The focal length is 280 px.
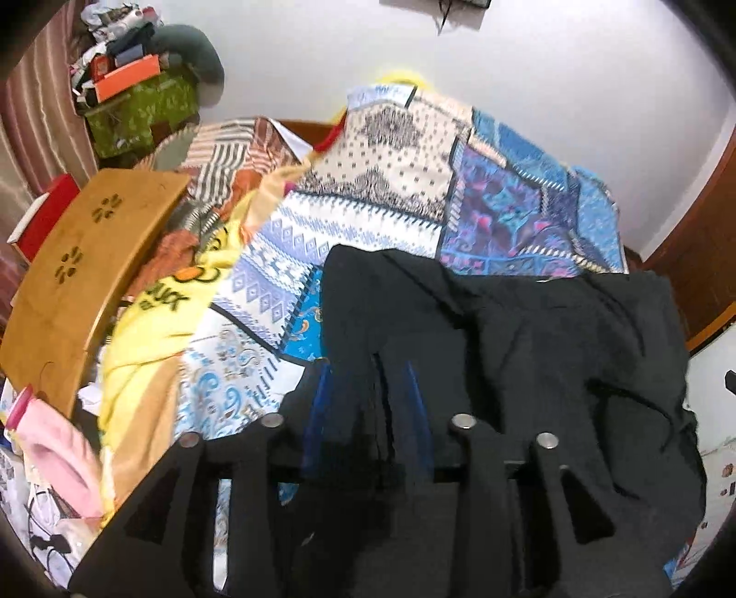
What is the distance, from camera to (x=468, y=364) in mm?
238

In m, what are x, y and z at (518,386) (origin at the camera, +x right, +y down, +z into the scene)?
(0.118, 0.071, 0.192)

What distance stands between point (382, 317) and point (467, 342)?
0.276ft

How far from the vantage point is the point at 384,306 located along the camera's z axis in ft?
0.888

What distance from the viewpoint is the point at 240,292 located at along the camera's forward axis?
0.830ft

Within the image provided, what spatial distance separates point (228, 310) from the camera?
23.4 centimetres

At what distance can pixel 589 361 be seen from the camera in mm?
217

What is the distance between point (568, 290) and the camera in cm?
26.9

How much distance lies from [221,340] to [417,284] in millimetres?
190

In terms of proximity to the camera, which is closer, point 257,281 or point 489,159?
point 257,281

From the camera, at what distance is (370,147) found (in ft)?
1.194

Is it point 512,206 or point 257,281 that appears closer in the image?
point 257,281

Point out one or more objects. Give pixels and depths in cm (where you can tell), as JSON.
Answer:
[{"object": "green box", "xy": [137, 110]}, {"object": "large black garment", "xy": [552, 331], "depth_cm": 23.2}, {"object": "patchwork bedspread", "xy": [391, 152], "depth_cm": 35.7}, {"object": "yellow blanket", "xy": [152, 331], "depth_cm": 18.6}, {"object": "wooden lap table", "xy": [87, 267]}]

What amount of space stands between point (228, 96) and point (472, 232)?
1.364 metres

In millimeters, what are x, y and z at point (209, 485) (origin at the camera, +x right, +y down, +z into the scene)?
(-45, 53, 57)

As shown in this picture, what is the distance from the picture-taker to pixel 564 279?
0.276 m

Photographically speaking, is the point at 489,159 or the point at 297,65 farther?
the point at 297,65

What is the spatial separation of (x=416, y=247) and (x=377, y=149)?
5.91 inches
